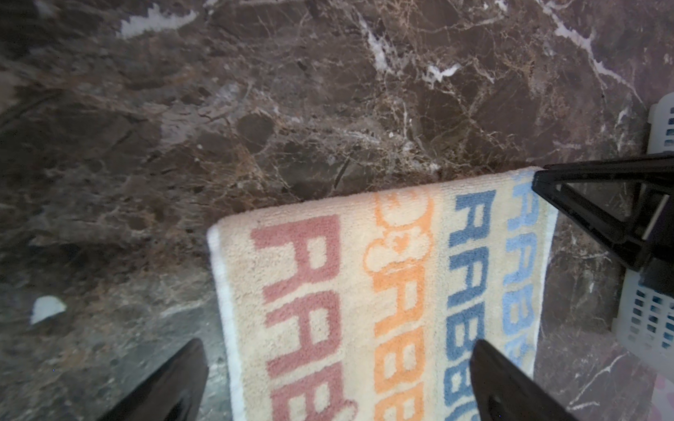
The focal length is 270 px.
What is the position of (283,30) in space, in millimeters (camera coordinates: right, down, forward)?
(-25, -79, 125)

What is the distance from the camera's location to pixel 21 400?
0.11 metres

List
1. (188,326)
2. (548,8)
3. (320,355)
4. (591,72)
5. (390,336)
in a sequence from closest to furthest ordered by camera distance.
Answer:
(188,326)
(320,355)
(390,336)
(548,8)
(591,72)

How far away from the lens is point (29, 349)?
0.10 meters

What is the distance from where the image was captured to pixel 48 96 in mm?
95

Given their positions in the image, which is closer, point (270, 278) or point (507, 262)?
point (270, 278)

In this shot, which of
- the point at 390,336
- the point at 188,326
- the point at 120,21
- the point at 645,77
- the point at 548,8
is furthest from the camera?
the point at 645,77

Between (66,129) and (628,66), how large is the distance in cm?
44.0

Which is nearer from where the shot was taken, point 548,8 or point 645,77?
point 548,8

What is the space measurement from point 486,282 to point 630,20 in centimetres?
28.4

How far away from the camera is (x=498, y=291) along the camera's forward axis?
0.22m

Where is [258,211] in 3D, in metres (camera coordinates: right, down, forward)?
(-0.037, 0.000, 0.127)

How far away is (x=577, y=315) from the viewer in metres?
0.30

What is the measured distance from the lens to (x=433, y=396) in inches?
7.89

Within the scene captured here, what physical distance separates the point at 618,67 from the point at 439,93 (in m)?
0.23

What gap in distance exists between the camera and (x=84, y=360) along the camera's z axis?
0.11 m

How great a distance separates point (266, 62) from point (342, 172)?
63mm

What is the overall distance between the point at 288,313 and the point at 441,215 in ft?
0.35

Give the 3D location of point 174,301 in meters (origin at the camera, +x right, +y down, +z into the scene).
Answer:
(-0.073, 0.038, 0.124)

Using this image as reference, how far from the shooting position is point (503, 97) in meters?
0.20

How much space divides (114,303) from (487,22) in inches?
10.07

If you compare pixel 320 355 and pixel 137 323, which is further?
pixel 320 355

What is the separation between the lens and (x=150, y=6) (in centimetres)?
10.2
